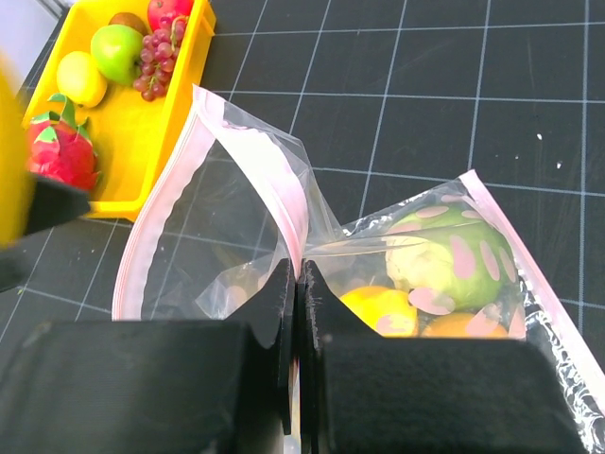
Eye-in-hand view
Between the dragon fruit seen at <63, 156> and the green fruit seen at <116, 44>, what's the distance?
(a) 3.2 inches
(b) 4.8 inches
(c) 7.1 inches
c
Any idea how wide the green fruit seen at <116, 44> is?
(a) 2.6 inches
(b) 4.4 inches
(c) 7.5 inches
a
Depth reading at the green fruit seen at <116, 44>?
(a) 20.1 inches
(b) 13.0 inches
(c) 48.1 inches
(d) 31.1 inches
a
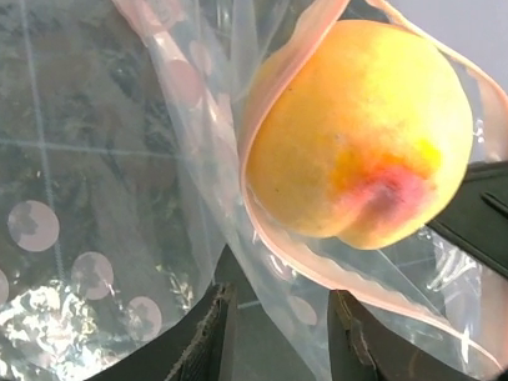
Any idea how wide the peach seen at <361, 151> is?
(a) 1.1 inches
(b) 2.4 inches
b
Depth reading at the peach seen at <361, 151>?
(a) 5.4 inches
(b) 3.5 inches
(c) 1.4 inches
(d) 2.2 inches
a
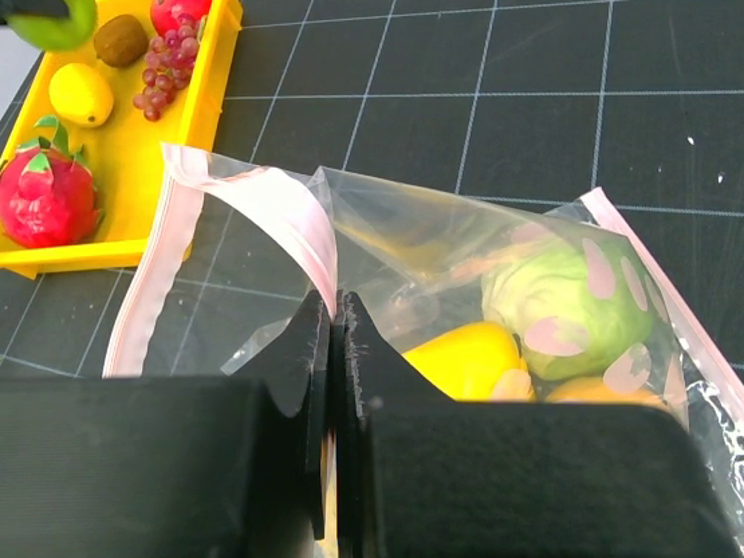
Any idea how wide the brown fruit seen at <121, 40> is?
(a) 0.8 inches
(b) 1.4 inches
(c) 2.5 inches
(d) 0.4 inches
c
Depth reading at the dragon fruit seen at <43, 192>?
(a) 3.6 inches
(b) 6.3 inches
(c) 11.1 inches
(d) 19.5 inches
d
